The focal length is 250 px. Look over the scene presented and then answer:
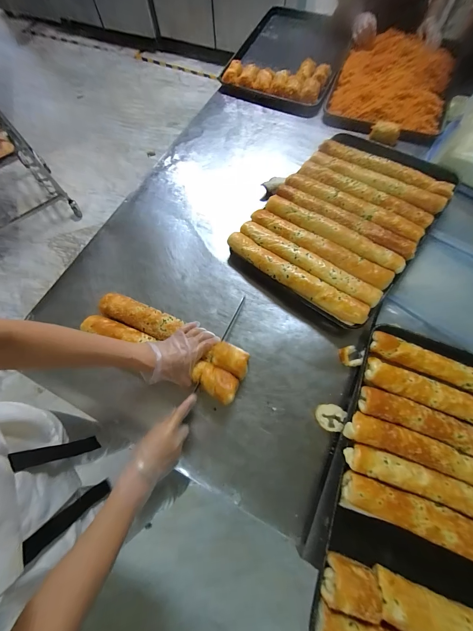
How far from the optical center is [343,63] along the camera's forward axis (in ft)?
2.990

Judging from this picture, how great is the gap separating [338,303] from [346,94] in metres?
0.849

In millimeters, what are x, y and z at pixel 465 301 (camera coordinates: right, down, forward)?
(580, -35, 635)

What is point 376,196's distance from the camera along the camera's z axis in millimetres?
672

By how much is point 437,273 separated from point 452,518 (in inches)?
20.90

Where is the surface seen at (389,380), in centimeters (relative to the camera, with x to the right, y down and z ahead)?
(31.2, 13.3, 51.0)

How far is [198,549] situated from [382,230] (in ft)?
4.582

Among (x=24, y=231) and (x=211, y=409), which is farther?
(x=24, y=231)

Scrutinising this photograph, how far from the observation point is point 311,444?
515mm

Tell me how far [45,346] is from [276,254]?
0.502 m

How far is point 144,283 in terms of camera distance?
65.6 centimetres

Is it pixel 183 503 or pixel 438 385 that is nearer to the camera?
pixel 438 385

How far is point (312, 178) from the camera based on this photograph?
2.384ft

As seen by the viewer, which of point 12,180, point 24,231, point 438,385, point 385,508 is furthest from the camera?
point 12,180

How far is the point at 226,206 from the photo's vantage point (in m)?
0.888

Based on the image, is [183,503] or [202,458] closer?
[202,458]

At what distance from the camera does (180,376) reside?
0.512 metres

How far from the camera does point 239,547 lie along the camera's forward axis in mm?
1063

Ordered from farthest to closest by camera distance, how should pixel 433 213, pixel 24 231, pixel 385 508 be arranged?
pixel 24 231
pixel 433 213
pixel 385 508

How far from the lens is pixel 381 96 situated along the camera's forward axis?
33.67 inches

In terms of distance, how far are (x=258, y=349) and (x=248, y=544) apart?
100.2 cm

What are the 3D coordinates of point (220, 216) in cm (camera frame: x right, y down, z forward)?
(-5.6, -35.8, 90.0)
